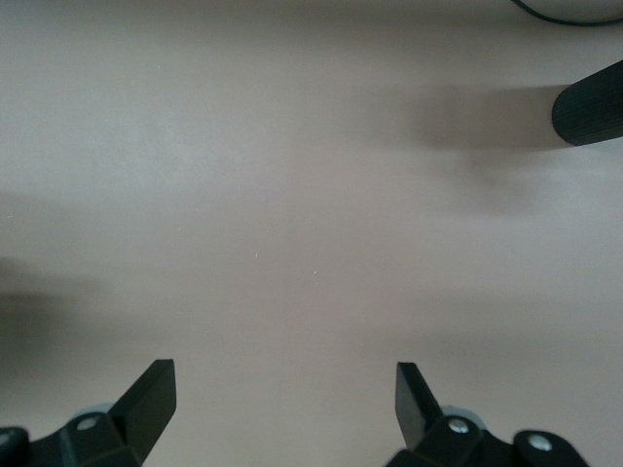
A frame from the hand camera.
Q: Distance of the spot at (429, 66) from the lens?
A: 57.5 cm.
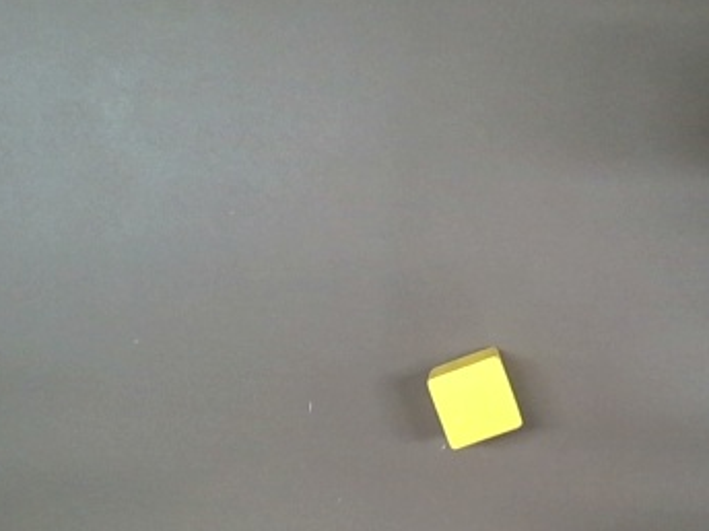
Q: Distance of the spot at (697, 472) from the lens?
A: 52.5 cm.
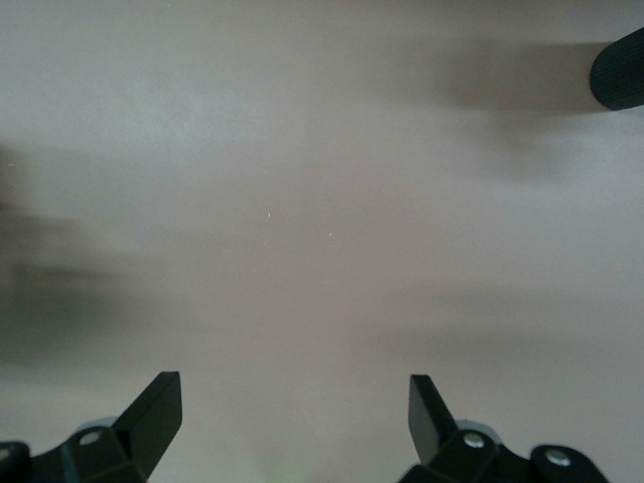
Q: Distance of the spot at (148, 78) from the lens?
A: 57.1 cm.
